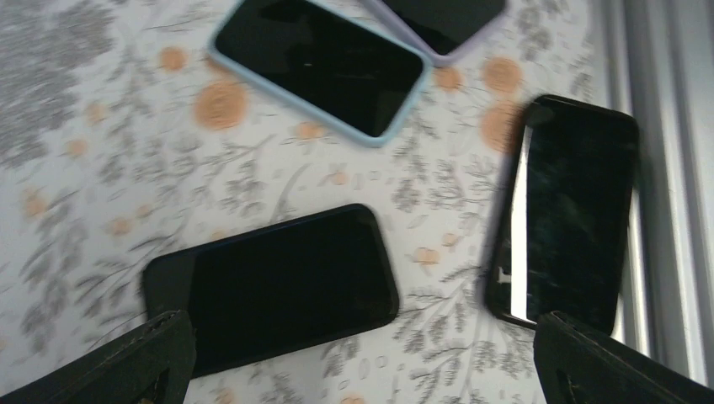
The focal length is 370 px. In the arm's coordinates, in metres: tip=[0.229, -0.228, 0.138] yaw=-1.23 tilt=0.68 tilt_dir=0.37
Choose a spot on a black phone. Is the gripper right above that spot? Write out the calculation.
Black phone: pixel (278, 286)
Going straight down, the gripper lands at: (372, 309)
Gap right in the picture ~ -0.058 m
Gap up in the picture ~ 0.014 m
Picture right, in the arm's axes = (cos(yaw), sin(yaw)) = (cos(-1.23), sin(-1.23)) = (0.334, -0.942)
Picture up, in the arm's axes = (-sin(yaw), cos(yaw)) = (0.942, 0.334)
Move = gap right * picture right + gap up * picture up = -0.058 * (0.334, -0.942) + 0.014 * (0.942, 0.334) = (-0.006, 0.059) m
Goal = tip + move = (0.229, -0.228) + (-0.006, 0.059) = (0.223, -0.169) m
Distance to move = sqrt((-0.006)**2 + 0.059**2) = 0.059 m
Lined up (within 0.02 m)? 0.059 >= 0.02, so no
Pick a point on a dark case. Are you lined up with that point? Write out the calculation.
Dark case: pixel (164, 282)
Going straight down, the gripper lands at: (372, 309)
Gap right in the picture ~ -0.127 m
Gap up in the picture ~ 0.017 m
Picture right, in the arm's axes = (cos(yaw), sin(yaw)) = (cos(-1.23), sin(-1.23)) = (0.334, -0.942)
Picture up, in the arm's axes = (-sin(yaw), cos(yaw)) = (0.942, 0.334)
Move = gap right * picture right + gap up * picture up = -0.127 * (0.334, -0.942) + 0.017 * (0.942, 0.334) = (-0.026, 0.125) m
Goal = tip + move = (0.229, -0.228) + (-0.026, 0.125) = (0.203, -0.103) m
Distance to move = sqrt((-0.026)**2 + 0.125**2) = 0.128 m
Lined up (within 0.02 m)? 0.128 >= 0.02, so no
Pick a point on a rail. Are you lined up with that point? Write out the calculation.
Rail: pixel (665, 168)
Going straight down, the gripper lands at: (372, 309)
Gap right in the picture ~ 0.195 m
Gap up in the picture ~ 0.086 m
Picture right, in the arm's axes = (cos(yaw), sin(yaw)) = (cos(-1.23), sin(-1.23)) = (0.334, -0.942)
Picture up, in the arm's axes = (-sin(yaw), cos(yaw)) = (0.942, 0.334)
Move = gap right * picture right + gap up * picture up = 0.195 * (0.334, -0.942) + 0.086 * (0.942, 0.334) = (0.146, -0.155) m
Goal = tip + move = (0.229, -0.228) + (0.146, -0.155) = (0.375, -0.383) m
Distance to move = sqrt(0.146**2 + (-0.155)**2) = 0.213 m
Lined up (within 0.02 m)? 0.213 >= 0.02, so no
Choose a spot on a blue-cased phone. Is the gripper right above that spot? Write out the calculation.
Blue-cased phone: pixel (319, 62)
Going straight down, the gripper lands at: (372, 309)
Gap right in the picture ~ -0.034 m
Gap up in the picture ~ 0.167 m
Picture right, in the arm's axes = (cos(yaw), sin(yaw)) = (cos(-1.23), sin(-1.23)) = (0.334, -0.942)
Picture up, in the arm's axes = (-sin(yaw), cos(yaw)) = (0.942, 0.334)
Move = gap right * picture right + gap up * picture up = -0.034 * (0.334, -0.942) + 0.167 * (0.942, 0.334) = (0.146, 0.088) m
Goal = tip + move = (0.229, -0.228) + (0.146, 0.088) = (0.375, -0.140) m
Distance to move = sqrt(0.146**2 + 0.088**2) = 0.170 m
Lined up (within 0.02 m)? 0.170 >= 0.02, so no
